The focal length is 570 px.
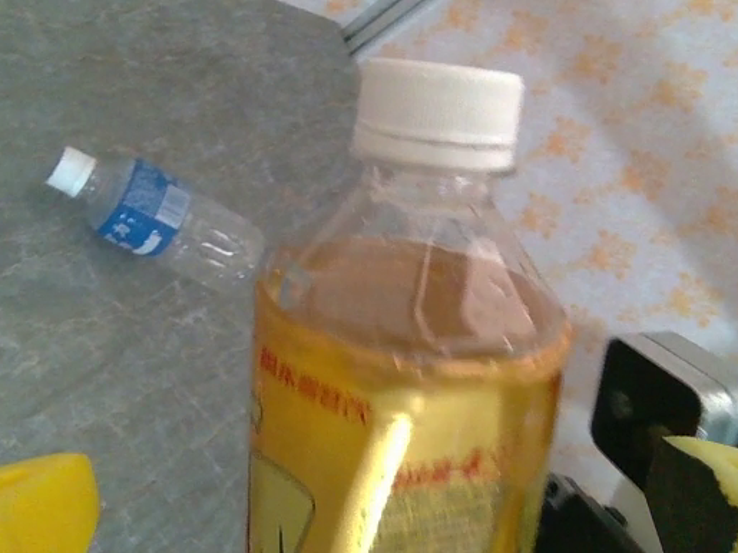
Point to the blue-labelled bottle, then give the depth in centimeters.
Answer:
[155,215], 39.8 centimeters

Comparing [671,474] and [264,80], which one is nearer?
[671,474]

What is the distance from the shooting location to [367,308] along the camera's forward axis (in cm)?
9.6

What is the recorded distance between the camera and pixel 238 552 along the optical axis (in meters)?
0.43

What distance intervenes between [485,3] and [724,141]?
326mm

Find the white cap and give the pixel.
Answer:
(439,112)

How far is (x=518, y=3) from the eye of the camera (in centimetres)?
67.3

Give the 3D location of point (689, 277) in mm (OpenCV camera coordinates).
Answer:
(338, 1, 594)

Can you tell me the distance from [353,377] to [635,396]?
120mm

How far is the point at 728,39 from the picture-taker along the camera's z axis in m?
0.55

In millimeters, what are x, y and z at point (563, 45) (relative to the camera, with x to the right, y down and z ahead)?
(227, -269, 647)

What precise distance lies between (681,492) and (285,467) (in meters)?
0.06

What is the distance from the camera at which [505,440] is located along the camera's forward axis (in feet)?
0.34

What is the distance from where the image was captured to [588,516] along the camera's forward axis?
7.43 inches

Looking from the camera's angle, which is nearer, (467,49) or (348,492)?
(348,492)

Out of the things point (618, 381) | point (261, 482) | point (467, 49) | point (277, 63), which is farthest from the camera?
point (467, 49)

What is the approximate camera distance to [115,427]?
392 millimetres

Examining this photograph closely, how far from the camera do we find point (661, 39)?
58.6 centimetres

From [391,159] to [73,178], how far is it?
1.129 feet
